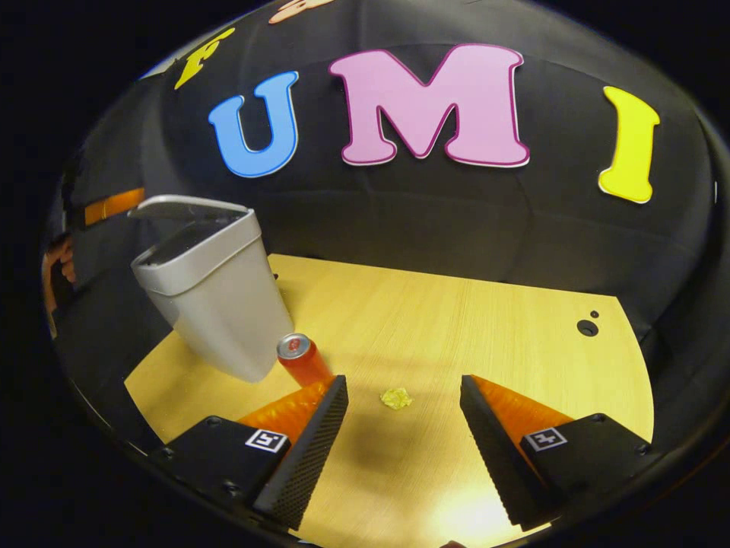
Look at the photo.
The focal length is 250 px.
Estimate how far from the lens pixel (x=523, y=424) is.
2.8 in.
What's the straight distance from pixel (x=523, y=424) over to pixel (x=268, y=212)?
28.9 in.
Please tell me the depth of pixel (x=379, y=104) as seen from the camera.
13.3 in.
Relative to the camera, is pixel (x=325, y=283) farther off than pixel (x=437, y=221)? Write 1 for yes and 0 for no.
1
Let me know the depth of pixel (x=268, y=212).
25.7 in.
Find the distance between pixel (x=297, y=295) and the camera.
23.0 in.
